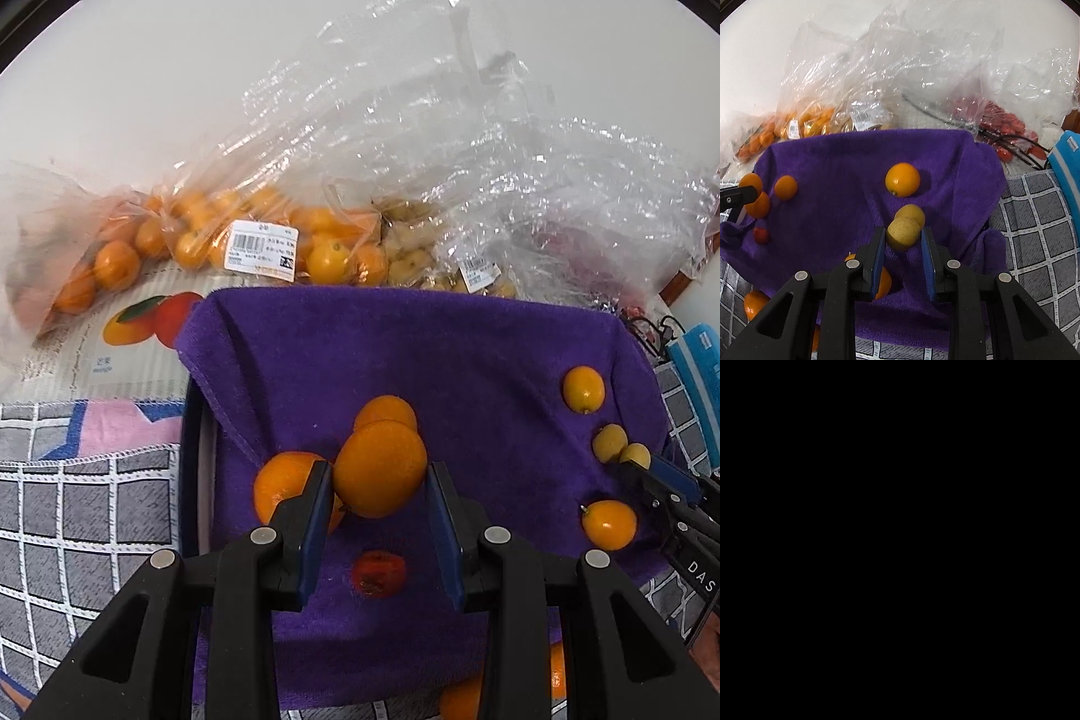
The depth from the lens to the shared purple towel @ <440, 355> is 21.8 centimetres.
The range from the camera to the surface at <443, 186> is 22.7 centimetres.
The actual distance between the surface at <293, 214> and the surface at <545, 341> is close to 20.4 centimetres.
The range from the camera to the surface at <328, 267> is 21.8 centimetres.
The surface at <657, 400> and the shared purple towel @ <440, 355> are 19.5 centimetres apart.
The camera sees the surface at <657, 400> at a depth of 19.9 centimetres.
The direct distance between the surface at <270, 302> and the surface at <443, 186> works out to 15.4 centimetres.
